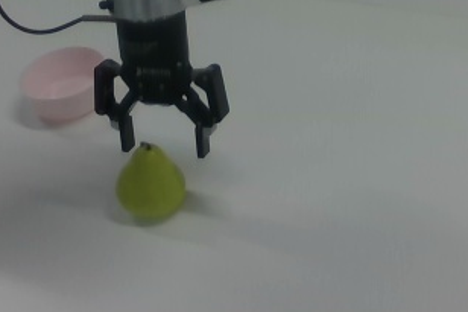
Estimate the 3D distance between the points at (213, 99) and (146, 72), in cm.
8.0
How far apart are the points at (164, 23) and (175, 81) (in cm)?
6.8
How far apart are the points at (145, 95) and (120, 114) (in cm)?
4.1
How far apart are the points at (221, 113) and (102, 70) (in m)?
0.139
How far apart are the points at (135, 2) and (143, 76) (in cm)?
10.0
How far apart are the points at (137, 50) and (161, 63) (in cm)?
2.8
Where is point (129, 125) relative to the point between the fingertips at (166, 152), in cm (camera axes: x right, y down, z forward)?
-4.2, -2.9, 1.0
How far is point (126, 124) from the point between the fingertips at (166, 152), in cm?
5.5
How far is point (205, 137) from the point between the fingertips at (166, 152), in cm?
5.9
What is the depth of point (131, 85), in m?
1.003
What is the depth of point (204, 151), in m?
1.002
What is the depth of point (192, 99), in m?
0.994
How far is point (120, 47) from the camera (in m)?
0.972
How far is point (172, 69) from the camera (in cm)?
97.8
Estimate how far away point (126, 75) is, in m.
1.000
